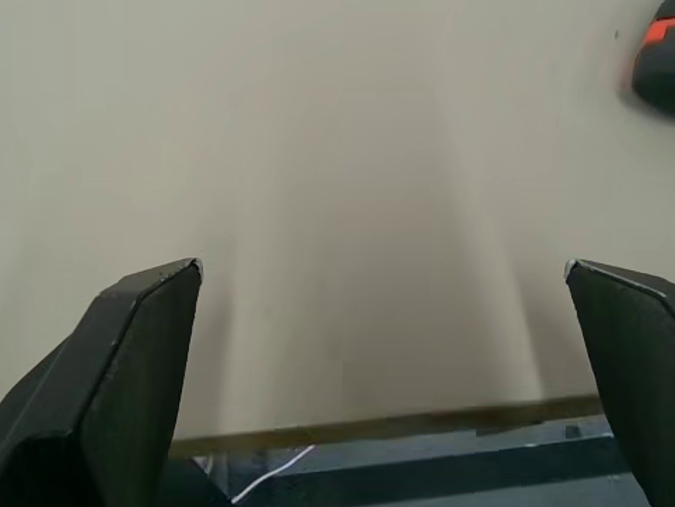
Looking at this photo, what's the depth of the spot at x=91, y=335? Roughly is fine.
3 in.
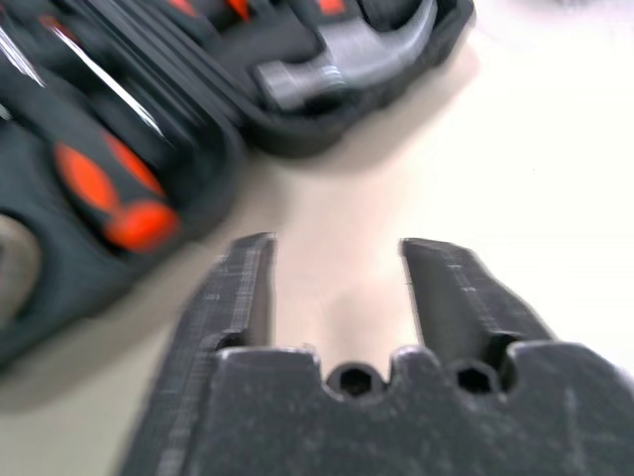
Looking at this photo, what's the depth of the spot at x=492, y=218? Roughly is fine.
7 in.
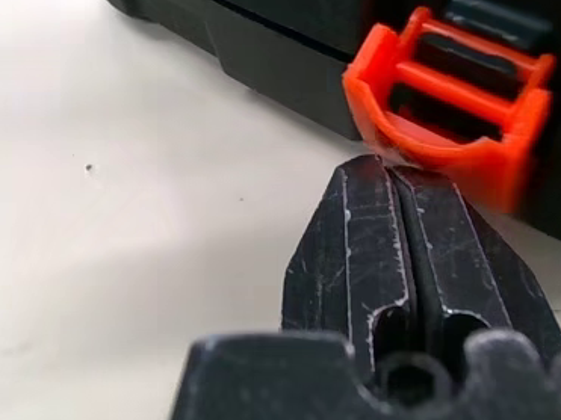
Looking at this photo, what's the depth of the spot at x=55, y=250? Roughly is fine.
5 in.
